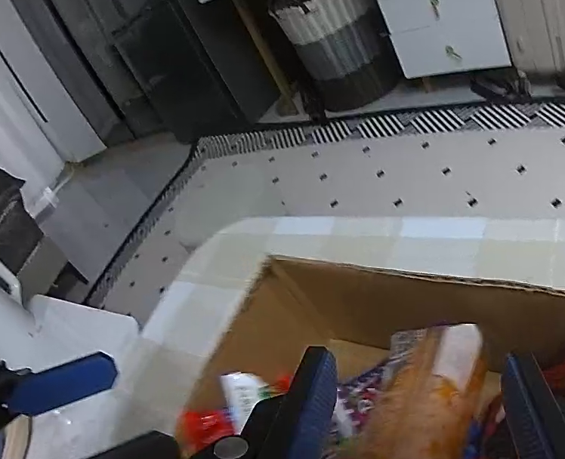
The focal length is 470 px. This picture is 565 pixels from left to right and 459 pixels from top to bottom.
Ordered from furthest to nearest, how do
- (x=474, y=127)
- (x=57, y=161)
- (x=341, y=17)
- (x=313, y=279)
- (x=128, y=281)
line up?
(x=57, y=161)
(x=128, y=281)
(x=341, y=17)
(x=474, y=127)
(x=313, y=279)

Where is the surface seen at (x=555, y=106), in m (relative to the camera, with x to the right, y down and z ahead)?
(0.881, -0.425, 1.311)

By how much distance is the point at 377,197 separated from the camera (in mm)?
1441

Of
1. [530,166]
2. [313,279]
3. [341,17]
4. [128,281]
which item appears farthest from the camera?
[128,281]

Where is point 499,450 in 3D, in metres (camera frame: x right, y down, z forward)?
(0.090, 0.099, 0.171)

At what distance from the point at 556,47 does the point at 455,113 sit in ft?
1.446

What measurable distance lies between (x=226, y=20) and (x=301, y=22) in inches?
19.88

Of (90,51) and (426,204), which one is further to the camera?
(90,51)

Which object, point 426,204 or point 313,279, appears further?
point 426,204

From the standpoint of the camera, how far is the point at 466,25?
1.407 m

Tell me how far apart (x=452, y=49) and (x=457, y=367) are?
158.1cm

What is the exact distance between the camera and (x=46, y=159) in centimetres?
359.1

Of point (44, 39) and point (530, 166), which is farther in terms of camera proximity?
point (44, 39)

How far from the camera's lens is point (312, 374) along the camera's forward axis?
0.105 m

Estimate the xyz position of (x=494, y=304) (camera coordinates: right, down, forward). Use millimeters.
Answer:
(108, 39, 221)

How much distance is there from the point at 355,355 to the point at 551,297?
0.609 ft

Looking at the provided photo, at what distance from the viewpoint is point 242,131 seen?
2334 mm

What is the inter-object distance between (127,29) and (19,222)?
1.092 metres

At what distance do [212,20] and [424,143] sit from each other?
117.2 centimetres

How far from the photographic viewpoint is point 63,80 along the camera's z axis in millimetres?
2848

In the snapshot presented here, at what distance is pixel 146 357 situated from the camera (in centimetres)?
50.4

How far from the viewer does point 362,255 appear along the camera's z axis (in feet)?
1.449

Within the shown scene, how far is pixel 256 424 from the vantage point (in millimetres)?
91
